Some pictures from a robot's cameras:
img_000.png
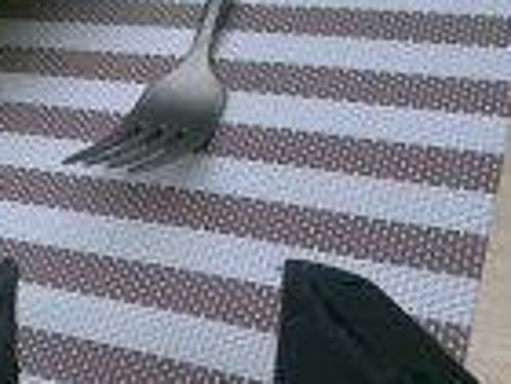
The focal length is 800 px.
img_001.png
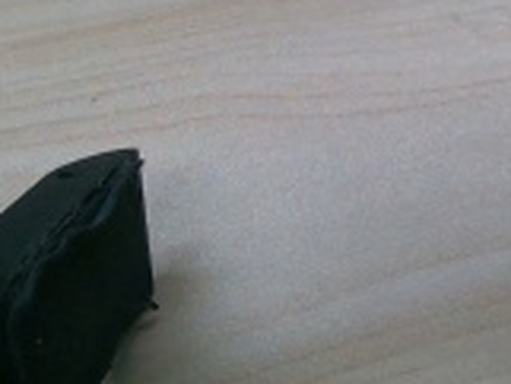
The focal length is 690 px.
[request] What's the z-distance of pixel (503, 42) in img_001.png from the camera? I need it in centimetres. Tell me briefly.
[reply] Its depth is about 11.7 centimeters.
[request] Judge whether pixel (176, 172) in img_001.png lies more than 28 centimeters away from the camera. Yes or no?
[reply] no
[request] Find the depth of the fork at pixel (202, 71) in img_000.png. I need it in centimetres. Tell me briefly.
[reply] It's roughly 22.0 centimeters from the lens.
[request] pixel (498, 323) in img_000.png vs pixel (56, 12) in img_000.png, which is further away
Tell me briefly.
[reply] Farther: pixel (56, 12) in img_000.png
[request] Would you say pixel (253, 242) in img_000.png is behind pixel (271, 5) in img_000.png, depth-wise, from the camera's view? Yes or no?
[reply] no
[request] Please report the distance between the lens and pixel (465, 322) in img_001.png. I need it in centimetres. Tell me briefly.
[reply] Depth: 9.8 centimeters.
